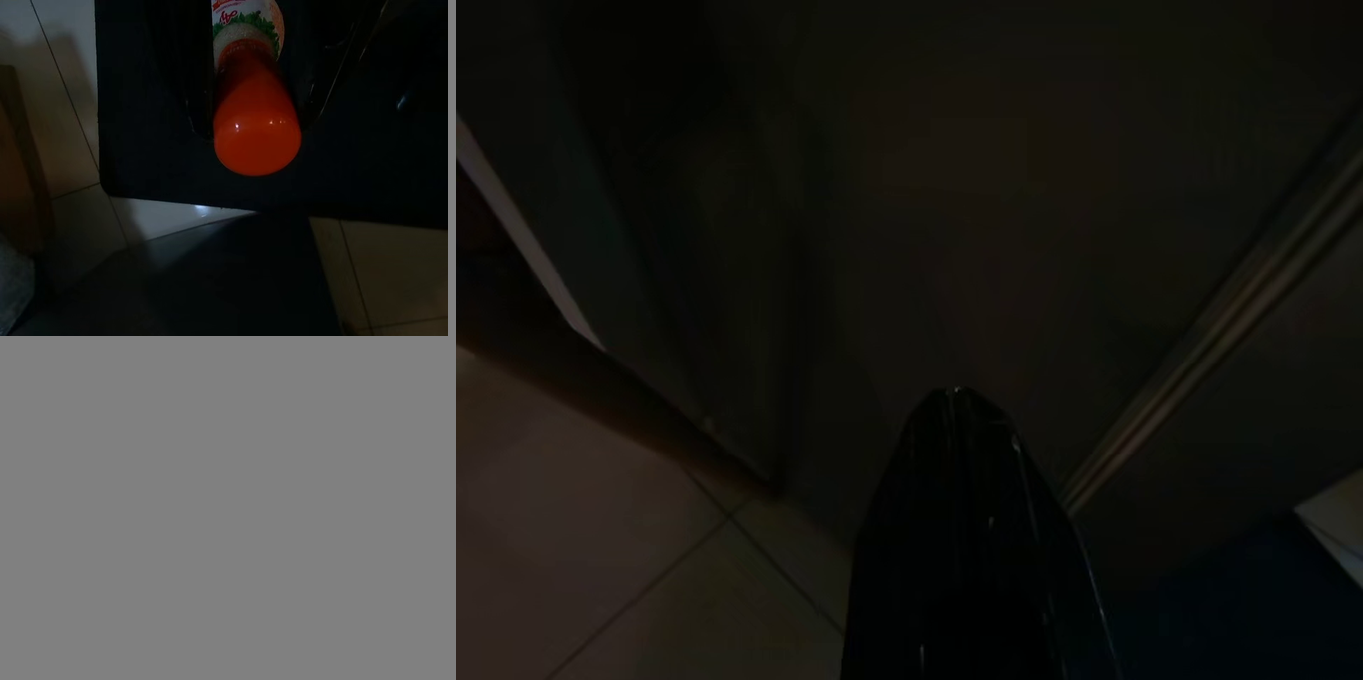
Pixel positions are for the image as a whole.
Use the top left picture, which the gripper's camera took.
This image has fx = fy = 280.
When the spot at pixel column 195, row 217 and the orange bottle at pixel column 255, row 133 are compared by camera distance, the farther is the spot at pixel column 195, row 217.
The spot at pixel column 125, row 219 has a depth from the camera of 31.4 in.
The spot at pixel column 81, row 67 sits 28.2 in from the camera.
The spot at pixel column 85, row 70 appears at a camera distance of 28.3 in.
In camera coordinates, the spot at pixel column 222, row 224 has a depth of 28.0 in.
